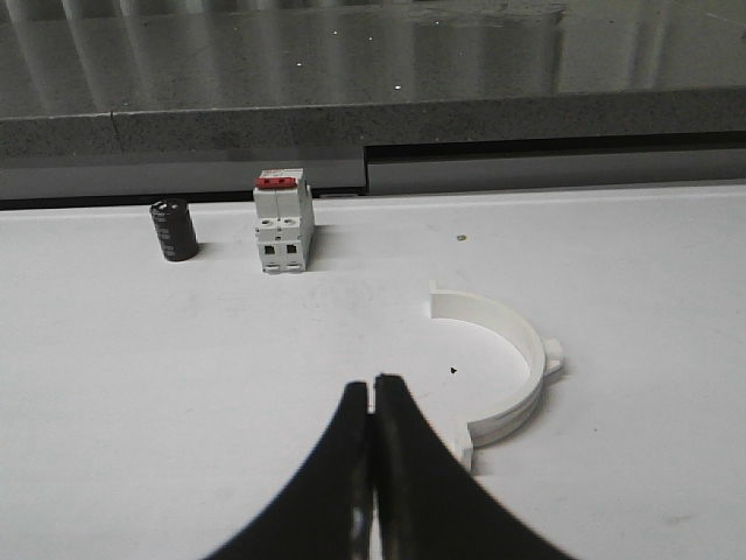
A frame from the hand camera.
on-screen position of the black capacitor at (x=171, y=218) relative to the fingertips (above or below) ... above
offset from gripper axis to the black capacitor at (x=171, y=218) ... left: 166 millimeters, then down: 57 millimeters
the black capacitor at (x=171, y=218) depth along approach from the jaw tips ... 353 millimeters
